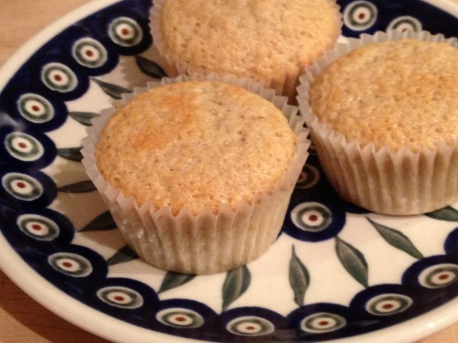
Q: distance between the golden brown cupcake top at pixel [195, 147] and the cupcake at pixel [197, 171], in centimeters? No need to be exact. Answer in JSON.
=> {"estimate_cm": 1}
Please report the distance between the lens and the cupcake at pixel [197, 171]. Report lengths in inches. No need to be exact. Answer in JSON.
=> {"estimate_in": 12}
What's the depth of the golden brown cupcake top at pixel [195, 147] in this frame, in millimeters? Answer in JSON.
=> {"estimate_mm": 316}
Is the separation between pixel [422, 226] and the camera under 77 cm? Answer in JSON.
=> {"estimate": true}
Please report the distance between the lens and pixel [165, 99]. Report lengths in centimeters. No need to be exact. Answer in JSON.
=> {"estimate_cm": 33}
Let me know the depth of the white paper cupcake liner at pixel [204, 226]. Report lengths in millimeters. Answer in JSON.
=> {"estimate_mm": 308}
